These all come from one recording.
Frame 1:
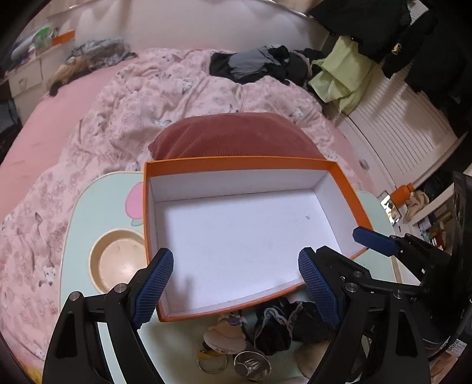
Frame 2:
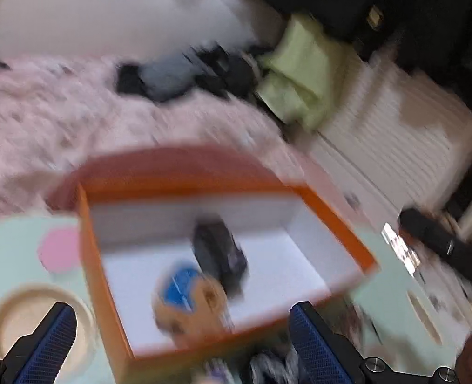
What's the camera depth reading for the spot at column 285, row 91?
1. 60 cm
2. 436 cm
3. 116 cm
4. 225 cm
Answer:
3
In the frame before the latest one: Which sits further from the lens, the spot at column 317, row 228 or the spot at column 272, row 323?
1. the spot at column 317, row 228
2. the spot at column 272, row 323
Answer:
1
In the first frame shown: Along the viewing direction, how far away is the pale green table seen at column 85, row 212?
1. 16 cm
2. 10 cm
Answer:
1
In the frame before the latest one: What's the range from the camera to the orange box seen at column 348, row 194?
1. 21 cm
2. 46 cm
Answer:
1
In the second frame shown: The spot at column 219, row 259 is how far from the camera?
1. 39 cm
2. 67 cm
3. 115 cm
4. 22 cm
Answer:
4
